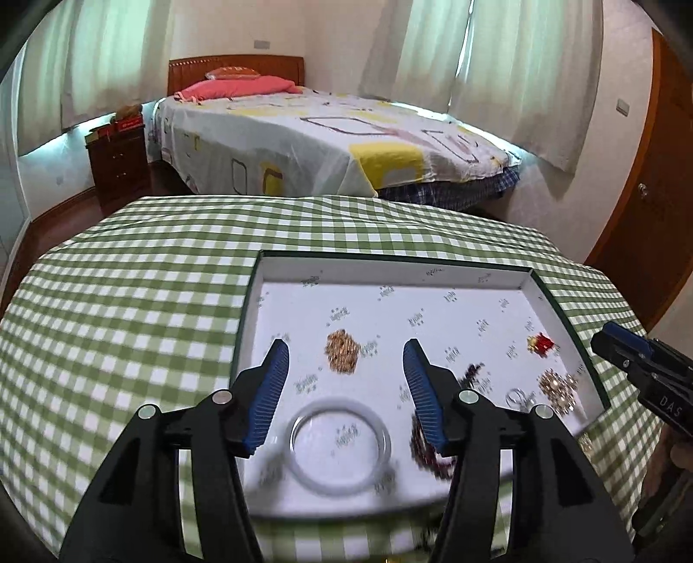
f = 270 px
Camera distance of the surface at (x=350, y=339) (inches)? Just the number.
8.5

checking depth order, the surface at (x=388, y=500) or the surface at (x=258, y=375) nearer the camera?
surface at (x=258, y=375)

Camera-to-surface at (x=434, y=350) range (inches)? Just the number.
8.7

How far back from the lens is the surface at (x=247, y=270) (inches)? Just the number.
10.4

